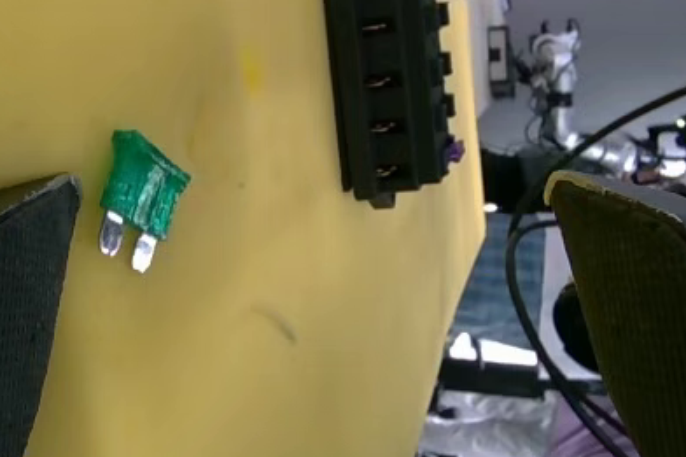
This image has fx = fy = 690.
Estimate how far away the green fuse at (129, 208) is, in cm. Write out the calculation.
Actual size: about 1.9 cm
Opposite edges: (111, 255), (155, 148)
Size in the image = sqrt((155 - 111)^2 + (255 - 148)^2) = 116 px
Depth = focal length * actual size / size in the image = 690 * 1.9 / 116 = 11.3 cm
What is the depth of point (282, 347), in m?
0.171
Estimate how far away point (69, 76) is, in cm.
10.3
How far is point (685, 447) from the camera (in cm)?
7.0
